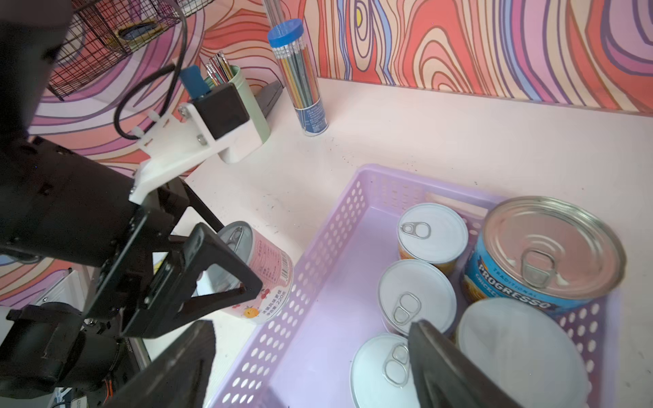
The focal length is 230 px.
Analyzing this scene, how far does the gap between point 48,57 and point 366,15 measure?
625 mm

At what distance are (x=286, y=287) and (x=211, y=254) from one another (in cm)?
10.6

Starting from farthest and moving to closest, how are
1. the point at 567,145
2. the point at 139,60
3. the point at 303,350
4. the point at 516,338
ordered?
the point at 139,60 > the point at 567,145 > the point at 303,350 > the point at 516,338

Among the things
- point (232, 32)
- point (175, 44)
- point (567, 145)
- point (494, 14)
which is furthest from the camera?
point (232, 32)

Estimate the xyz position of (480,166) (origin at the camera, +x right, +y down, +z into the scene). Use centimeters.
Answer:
(27.4, -5.7, 37.8)

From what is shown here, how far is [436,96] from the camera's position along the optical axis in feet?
1.670

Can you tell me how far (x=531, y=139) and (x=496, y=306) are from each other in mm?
331

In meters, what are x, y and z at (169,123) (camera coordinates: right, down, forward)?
(-0.102, -0.052, 0.160)

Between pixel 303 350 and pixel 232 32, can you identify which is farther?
pixel 232 32

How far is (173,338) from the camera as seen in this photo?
1.178 ft

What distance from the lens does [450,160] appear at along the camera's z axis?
1.321 feet

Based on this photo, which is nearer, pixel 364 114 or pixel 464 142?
pixel 464 142

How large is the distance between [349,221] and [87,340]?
41.0cm

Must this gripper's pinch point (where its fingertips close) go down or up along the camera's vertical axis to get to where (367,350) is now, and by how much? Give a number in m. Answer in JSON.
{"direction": "down", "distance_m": 0.085}

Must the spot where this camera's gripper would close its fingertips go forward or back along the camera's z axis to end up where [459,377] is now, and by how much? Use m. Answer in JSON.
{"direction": "back", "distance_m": 0.031}

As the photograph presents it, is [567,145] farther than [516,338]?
Yes

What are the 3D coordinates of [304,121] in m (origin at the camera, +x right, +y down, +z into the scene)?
(-0.024, -0.177, 0.528)

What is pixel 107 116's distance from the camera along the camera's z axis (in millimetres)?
502

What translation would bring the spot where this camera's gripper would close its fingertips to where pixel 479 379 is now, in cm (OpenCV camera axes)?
(4.5, -0.5, -3.2)

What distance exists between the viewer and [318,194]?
44.4cm

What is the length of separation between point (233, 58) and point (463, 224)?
699 millimetres

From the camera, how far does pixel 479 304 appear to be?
0.201 metres

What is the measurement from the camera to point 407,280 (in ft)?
0.826

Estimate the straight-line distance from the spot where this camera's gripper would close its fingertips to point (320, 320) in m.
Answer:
0.237

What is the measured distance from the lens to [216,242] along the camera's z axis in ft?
0.498

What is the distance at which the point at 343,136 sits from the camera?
523mm

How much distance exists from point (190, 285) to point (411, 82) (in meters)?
0.629
